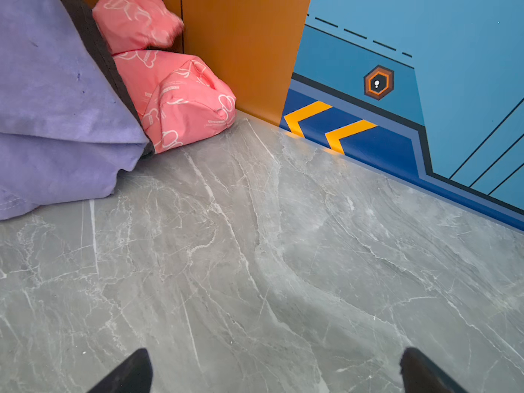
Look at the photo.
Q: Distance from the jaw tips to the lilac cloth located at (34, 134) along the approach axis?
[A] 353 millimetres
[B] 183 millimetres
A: B
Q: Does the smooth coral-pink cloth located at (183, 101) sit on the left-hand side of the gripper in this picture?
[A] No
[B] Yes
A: B
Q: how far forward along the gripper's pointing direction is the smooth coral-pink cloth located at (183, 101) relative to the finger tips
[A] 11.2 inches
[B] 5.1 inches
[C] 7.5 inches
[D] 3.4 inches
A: A
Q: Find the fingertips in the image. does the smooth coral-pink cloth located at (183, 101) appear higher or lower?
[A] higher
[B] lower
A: A
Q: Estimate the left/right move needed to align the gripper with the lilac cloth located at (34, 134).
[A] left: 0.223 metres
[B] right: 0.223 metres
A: A
